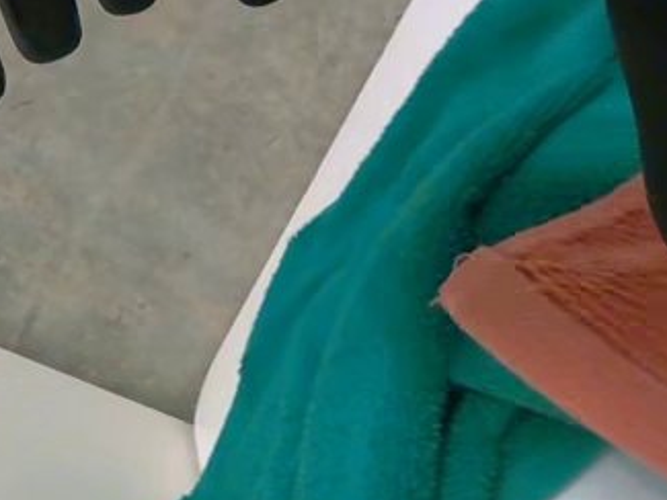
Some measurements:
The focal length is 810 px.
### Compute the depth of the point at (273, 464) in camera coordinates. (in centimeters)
approx. 33.7 centimeters

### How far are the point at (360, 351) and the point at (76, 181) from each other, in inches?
approx. 14.0 inches

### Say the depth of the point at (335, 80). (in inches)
approx. 22.6 inches

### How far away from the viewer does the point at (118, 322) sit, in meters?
approx. 0.588 meters

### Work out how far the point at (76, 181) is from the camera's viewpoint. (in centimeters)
approx. 54.9 centimeters

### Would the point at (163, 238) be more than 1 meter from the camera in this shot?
no

